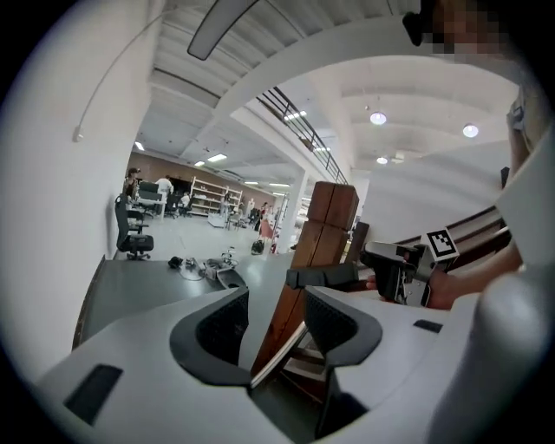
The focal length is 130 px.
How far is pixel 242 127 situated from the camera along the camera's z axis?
197.6cm

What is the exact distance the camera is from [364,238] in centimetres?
155.6

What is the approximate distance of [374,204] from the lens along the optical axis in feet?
5.050

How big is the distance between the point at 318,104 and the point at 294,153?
2.285 metres

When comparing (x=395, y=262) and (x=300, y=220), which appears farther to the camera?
(x=300, y=220)

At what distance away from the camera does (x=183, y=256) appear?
2.333 meters

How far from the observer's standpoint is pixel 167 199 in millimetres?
4168

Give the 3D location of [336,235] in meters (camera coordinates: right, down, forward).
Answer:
(0.205, 0.041, 0.432)

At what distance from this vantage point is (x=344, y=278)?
36.0 cm

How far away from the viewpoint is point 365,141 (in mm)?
4876

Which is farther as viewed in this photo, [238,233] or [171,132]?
[238,233]

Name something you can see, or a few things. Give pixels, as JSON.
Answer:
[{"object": "wand", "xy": [278, 354]}]

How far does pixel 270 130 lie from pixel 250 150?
1.515m

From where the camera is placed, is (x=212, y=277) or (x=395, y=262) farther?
(x=212, y=277)

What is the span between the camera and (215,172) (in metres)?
5.648

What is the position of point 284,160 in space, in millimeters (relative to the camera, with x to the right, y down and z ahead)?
(205, -1776, 3494)

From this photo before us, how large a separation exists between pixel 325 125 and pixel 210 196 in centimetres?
571.4

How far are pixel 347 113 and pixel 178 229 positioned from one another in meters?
7.467
